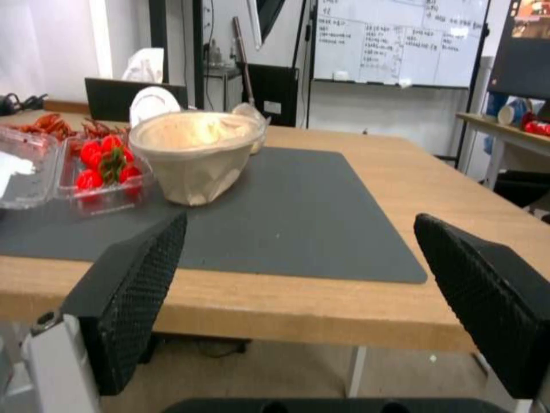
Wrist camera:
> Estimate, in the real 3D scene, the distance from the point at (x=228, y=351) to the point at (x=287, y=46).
2109 mm
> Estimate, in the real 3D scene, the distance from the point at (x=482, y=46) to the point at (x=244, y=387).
2813 mm
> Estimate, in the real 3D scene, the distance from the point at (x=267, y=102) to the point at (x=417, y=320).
2634 mm
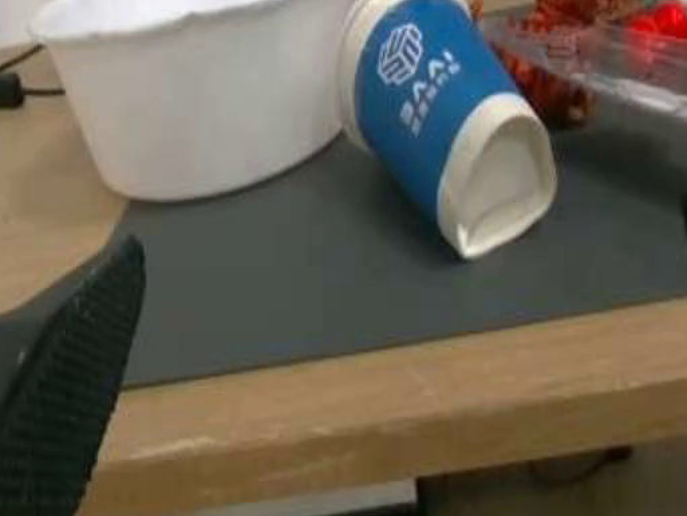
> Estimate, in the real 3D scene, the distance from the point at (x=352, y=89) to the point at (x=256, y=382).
136 mm
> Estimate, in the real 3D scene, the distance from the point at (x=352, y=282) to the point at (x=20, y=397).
225 mm
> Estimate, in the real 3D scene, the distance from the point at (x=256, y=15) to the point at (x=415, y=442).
197 mm
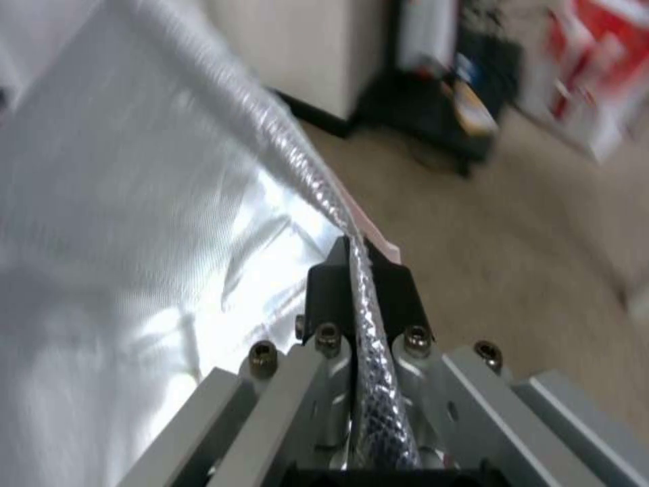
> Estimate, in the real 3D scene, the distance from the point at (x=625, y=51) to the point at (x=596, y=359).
663 mm
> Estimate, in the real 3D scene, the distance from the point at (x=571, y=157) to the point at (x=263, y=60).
1008 mm
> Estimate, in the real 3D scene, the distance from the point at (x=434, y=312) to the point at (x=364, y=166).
407 mm
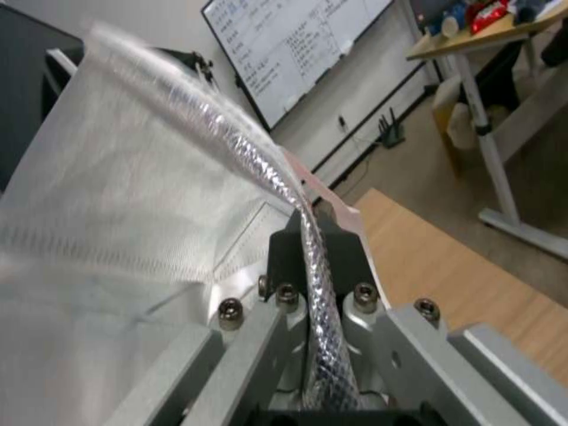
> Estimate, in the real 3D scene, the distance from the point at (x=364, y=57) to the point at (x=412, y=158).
929 mm
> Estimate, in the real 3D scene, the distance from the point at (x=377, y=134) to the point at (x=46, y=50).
2618 mm
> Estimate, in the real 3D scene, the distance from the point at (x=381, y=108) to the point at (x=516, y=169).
1457 mm
